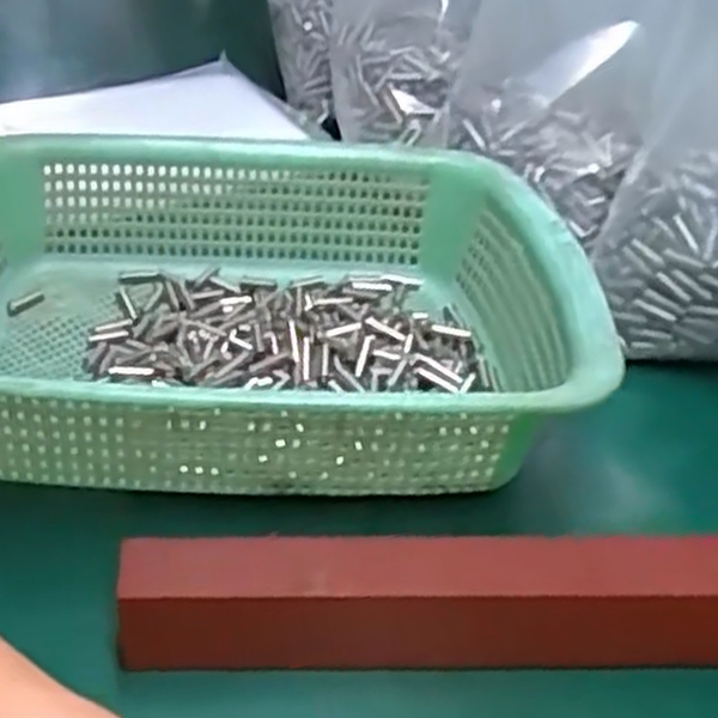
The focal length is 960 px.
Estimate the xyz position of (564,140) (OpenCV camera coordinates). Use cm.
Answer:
(11.2, -12.2, 54.5)

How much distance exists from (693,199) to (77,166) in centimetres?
30.6

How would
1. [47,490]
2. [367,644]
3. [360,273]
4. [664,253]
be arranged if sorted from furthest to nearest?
[360,273], [664,253], [47,490], [367,644]

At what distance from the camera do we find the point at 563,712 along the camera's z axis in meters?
0.332

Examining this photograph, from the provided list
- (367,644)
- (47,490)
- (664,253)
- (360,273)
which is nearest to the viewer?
(367,644)

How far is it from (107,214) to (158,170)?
0.130ft

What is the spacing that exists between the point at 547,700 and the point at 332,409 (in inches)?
4.70

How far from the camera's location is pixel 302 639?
0.328 m

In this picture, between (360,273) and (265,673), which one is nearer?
(265,673)

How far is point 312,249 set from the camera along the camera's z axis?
538 millimetres

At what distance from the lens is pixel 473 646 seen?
1.121ft

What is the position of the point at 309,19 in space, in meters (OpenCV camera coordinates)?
(-0.039, -0.265, 0.737)

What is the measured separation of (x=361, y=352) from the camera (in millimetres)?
444

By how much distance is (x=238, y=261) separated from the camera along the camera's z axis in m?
0.533

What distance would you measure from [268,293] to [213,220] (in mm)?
54

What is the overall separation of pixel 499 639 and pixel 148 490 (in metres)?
0.144

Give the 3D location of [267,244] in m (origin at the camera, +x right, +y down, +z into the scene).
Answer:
(-0.052, -0.065, 0.534)

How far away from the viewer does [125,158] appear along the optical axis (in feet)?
1.623

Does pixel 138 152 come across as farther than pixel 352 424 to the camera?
Yes

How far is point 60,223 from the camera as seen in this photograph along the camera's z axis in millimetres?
504

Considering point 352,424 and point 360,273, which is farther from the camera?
point 360,273

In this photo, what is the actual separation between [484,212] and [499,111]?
78 millimetres

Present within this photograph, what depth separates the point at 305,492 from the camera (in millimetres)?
394
